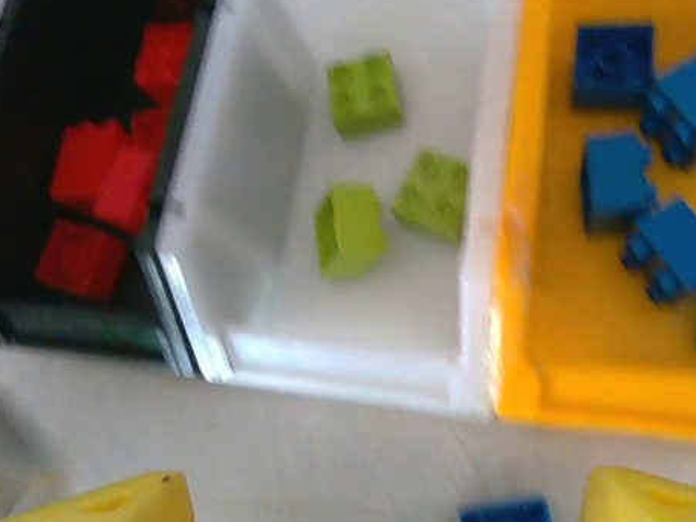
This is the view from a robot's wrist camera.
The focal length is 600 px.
(1) Which is further off, the point at column 523, row 68 or the point at column 612, row 493?
Solution: the point at column 523, row 68
(2) Depth check: which is nearer the camera, the point at column 612, row 352 or the point at column 647, row 423?
Solution: the point at column 647, row 423
(3) Estimate the camera's range to the point at column 156, row 291. No need to be exact.
Solution: ~234 mm
